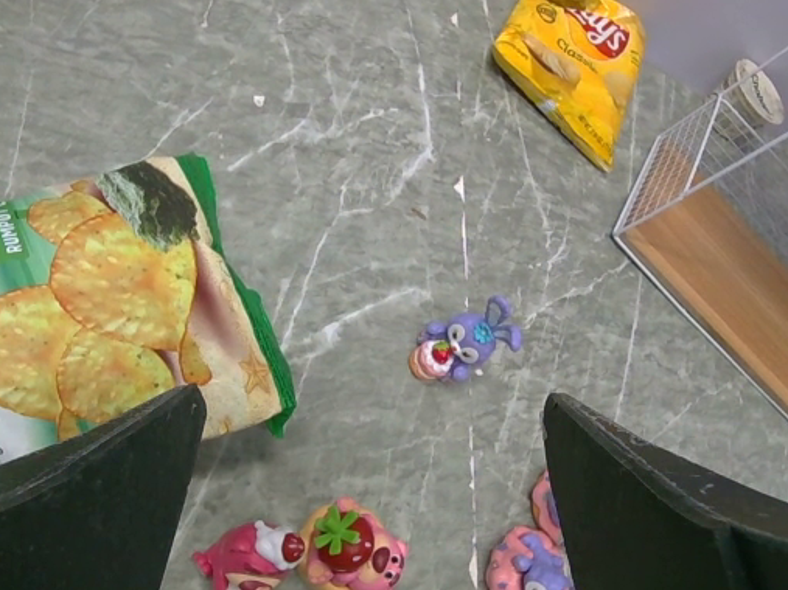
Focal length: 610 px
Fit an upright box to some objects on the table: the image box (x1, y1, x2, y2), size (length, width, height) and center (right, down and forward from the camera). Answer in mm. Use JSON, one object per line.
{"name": "purple rabbit figurine", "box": [409, 295, 522, 382], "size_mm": [47, 39, 78], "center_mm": [44, 33, 408]}

